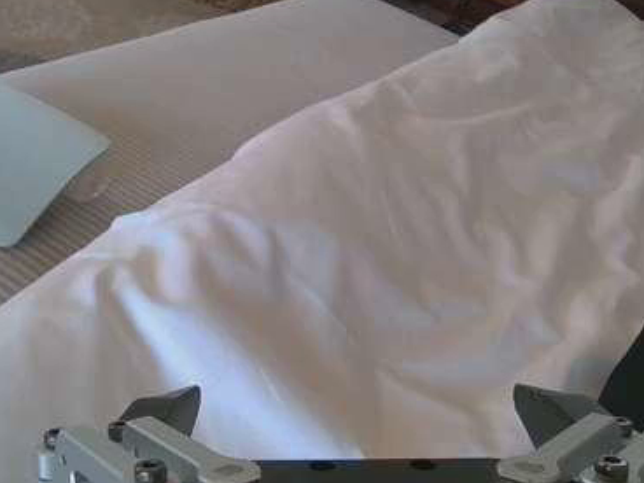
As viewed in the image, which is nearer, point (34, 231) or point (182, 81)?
point (34, 231)

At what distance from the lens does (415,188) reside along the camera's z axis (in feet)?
1.693

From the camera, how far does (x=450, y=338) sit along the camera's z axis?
423 mm

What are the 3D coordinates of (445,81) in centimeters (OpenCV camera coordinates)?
(12.7, -16.6, 71.7)

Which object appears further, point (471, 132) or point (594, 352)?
point (471, 132)

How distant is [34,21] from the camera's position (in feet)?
6.521

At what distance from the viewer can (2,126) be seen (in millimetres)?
650

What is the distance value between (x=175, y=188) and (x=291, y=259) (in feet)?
1.333

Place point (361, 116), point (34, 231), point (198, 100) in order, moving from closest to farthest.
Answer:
point (361, 116) → point (34, 231) → point (198, 100)

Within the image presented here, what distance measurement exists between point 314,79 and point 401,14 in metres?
0.570

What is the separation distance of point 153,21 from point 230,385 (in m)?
2.147

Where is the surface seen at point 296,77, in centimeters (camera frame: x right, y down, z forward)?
(-4.1, -26.3, 111.0)

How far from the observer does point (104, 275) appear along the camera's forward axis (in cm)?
33.7

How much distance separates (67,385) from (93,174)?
469 mm

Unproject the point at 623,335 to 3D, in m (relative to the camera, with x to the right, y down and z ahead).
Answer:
(0.199, 0.062, 0.455)

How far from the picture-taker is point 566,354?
1.401 ft

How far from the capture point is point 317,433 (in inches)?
12.44

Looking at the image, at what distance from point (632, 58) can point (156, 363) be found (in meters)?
1.107

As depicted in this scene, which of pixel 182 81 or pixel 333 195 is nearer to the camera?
pixel 333 195

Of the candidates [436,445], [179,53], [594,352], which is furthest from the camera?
[179,53]

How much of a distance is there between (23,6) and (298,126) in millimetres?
1860

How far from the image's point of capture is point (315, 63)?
1185mm

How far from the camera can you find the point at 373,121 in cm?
56.1
